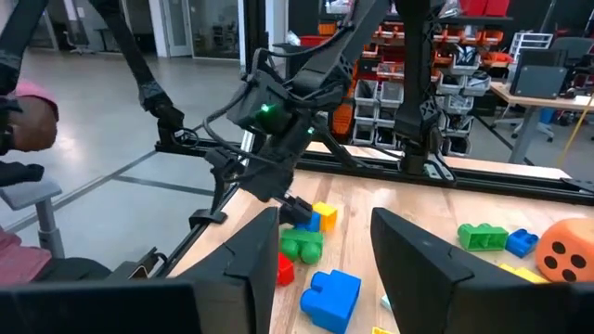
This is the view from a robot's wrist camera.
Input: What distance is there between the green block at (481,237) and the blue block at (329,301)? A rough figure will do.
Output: Straight-line distance, the green block at (481,237) to the blue block at (329,301): 11 inches.
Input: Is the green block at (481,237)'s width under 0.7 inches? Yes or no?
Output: no
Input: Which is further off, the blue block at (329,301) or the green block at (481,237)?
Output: From the camera's viewpoint, the farther of the blue block at (329,301) and the green block at (481,237) is the green block.
